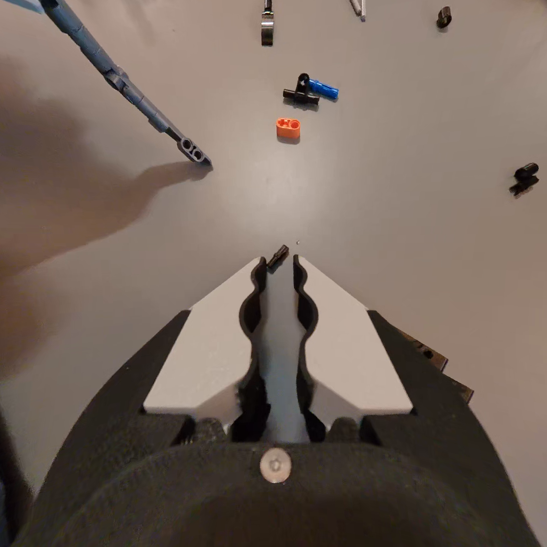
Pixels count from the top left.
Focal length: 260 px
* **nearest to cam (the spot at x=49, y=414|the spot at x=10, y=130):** the spot at x=49, y=414
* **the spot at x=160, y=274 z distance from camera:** 16 cm
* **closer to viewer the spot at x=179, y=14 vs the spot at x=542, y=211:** the spot at x=542, y=211
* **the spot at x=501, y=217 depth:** 16 cm
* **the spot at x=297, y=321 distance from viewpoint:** 15 cm
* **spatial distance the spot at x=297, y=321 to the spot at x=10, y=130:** 23 cm
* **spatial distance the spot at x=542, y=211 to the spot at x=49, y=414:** 31 cm
